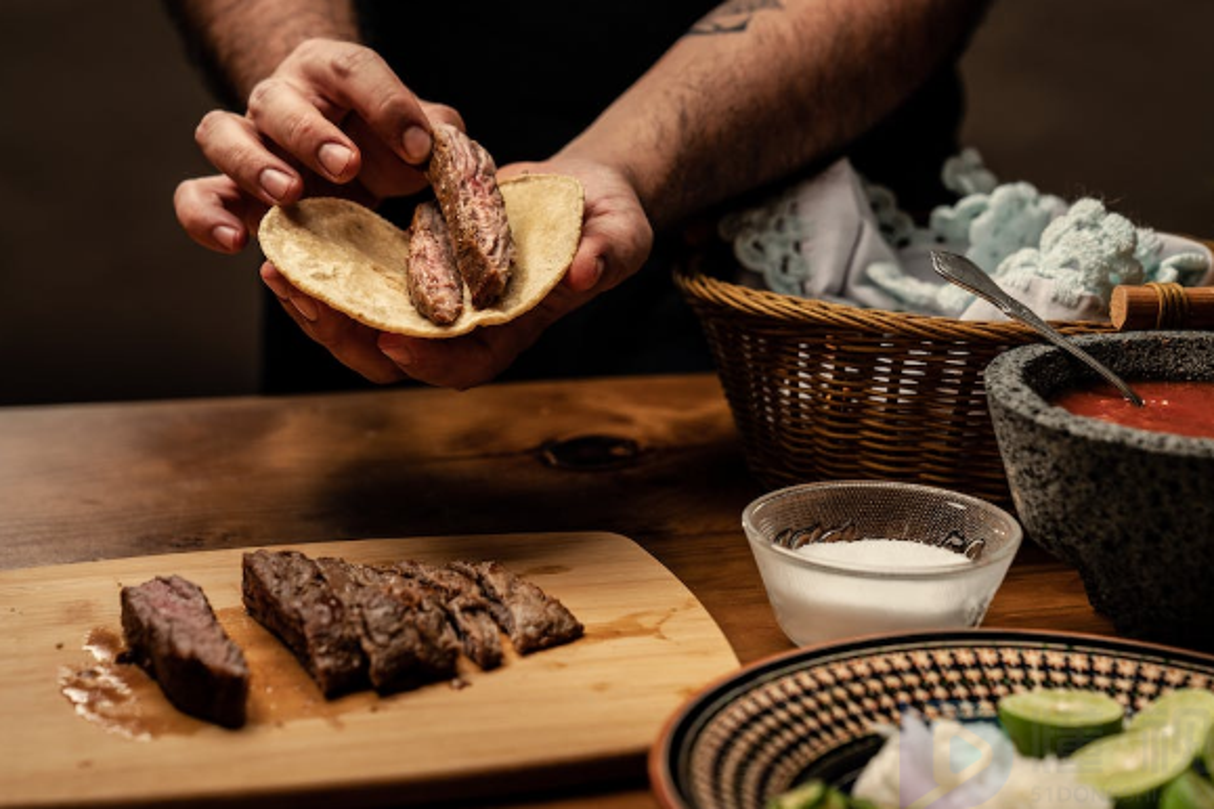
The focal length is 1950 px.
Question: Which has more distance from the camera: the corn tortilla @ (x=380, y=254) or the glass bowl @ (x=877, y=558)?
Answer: The corn tortilla.

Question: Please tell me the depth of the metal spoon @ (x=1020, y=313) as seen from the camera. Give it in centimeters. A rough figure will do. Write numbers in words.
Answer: Eighty-three centimetres.

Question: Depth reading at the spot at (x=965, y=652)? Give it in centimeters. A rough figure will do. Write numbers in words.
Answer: Seventy-two centimetres.

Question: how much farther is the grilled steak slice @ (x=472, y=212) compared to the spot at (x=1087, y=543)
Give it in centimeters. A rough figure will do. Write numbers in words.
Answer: Fifteen centimetres.

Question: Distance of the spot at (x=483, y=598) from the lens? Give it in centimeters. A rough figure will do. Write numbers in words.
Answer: Eighty-one centimetres.

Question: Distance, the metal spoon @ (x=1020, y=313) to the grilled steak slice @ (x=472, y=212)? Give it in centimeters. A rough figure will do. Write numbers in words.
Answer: Twenty-five centimetres.

